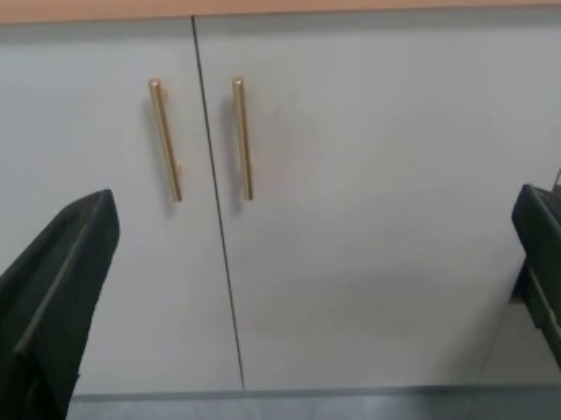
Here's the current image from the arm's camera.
Prompt: Estimate how far from the lens the cabinet doors @ (380, 224) is. Answer in millimetres.
Response: 651 mm

Prompt: what is distance of the spot at pixel (215, 278) to the camera
Answer in millimetres.
Response: 703 mm

Prompt: Which is closest to the camera between the spot at pixel (471, 160) and the spot at pixel (239, 56)?
Response: the spot at pixel (239, 56)

Prompt: Does the spot at pixel (100, 38) appear deeper in the image than the spot at pixel (491, 330)?
Response: no

Prompt: What's the depth to the spot at pixel (180, 352), in millimetres?
Response: 815 mm

Prompt: Find the distance between the spot at pixel (260, 386) and the camera. Answer in millimetres.
Response: 885 mm

